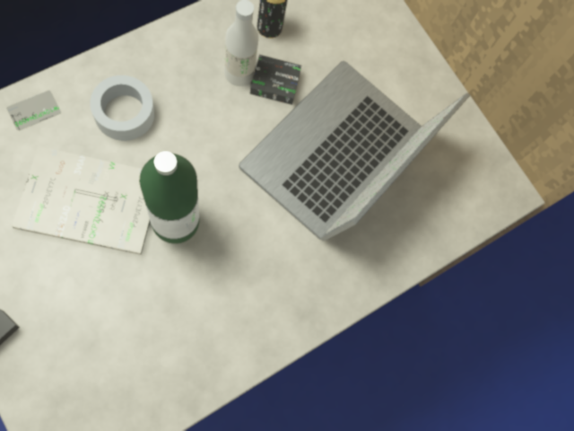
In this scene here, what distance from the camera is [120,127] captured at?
1.279 metres

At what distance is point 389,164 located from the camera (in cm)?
130.7

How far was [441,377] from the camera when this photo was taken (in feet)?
7.071

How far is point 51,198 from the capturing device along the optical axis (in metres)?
1.262

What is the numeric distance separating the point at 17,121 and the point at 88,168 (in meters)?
0.166

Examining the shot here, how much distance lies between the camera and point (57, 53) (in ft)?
5.957

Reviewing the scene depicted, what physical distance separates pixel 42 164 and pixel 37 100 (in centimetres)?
13.7

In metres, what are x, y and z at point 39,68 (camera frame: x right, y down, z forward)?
(-0.648, -0.384, 1.831)

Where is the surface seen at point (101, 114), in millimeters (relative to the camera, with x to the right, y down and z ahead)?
(-340, -186, 1282)

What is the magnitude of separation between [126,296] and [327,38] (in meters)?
0.662

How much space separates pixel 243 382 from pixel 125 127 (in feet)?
1.674

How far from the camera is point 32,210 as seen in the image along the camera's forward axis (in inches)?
49.32

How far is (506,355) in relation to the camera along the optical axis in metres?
2.198

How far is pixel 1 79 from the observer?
1784 millimetres

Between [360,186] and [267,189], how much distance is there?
182 mm

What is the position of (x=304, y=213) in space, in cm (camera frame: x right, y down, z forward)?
(3.3, -0.4, 130.9)

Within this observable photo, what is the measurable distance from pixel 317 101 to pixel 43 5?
2.353 feet

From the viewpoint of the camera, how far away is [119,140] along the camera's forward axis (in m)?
1.322
